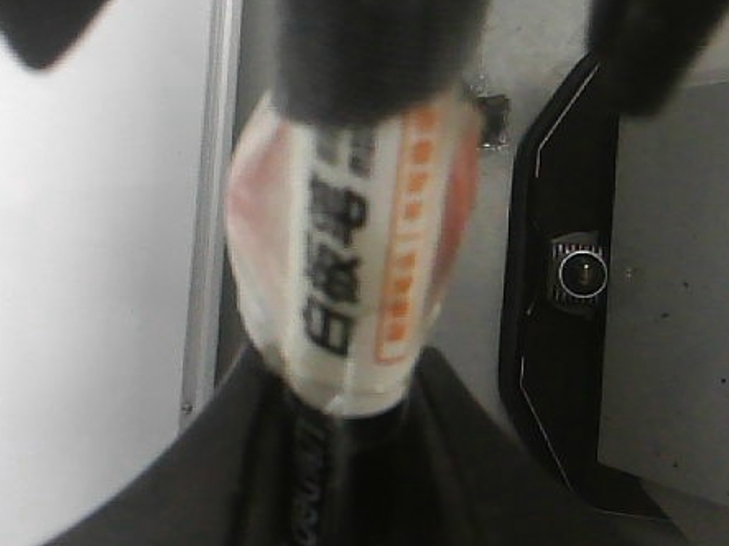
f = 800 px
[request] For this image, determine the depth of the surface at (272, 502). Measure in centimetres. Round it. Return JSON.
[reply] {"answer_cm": 10}
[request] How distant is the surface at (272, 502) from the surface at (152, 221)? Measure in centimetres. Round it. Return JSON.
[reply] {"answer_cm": 27}
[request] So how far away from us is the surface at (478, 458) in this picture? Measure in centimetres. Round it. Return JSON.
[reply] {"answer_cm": 9}
